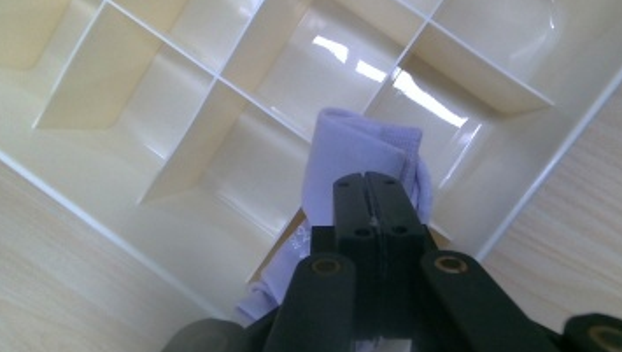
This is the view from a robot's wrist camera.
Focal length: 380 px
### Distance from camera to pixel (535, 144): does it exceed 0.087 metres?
Yes.

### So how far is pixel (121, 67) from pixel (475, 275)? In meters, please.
Roughly 0.190 metres.

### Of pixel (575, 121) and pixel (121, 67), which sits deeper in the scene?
The more distant is pixel (121, 67).

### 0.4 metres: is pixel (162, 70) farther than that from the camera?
No.

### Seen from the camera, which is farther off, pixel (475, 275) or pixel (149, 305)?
Pixel (149, 305) is the more distant one.

